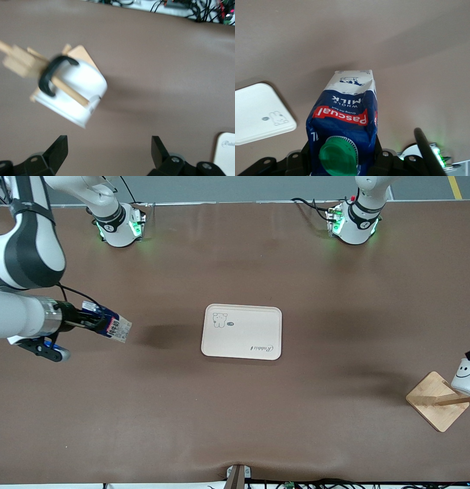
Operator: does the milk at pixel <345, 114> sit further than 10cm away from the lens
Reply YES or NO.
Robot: YES
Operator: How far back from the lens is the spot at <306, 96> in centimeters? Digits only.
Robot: 49
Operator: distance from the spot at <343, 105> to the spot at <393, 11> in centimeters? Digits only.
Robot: 33
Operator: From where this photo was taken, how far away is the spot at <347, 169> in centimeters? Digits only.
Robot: 11
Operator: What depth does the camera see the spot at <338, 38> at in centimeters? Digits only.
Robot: 40
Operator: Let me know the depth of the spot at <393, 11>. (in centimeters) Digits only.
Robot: 37
